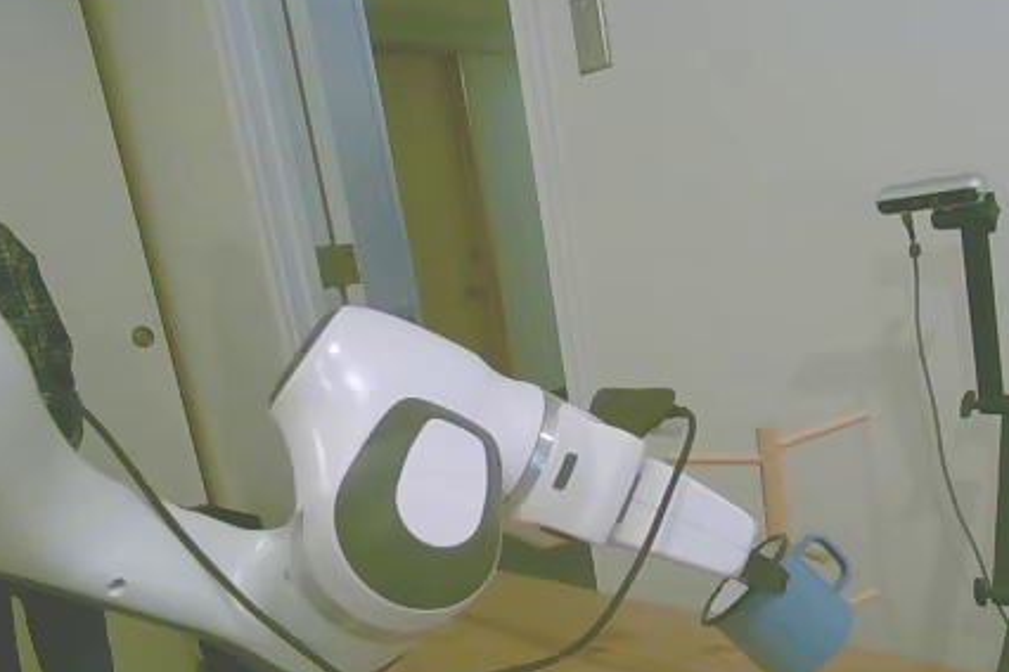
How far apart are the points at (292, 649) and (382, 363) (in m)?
0.156
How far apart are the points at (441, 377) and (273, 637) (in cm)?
16.1
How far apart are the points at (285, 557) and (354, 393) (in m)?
0.088
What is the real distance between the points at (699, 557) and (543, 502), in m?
0.091
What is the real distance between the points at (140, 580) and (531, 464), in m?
0.204
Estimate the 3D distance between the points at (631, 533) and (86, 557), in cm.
26.6
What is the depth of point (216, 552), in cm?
49.4
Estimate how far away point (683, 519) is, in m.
0.496
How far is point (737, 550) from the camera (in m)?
0.508
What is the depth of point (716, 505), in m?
0.502
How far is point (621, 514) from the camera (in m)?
0.499
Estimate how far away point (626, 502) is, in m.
0.500
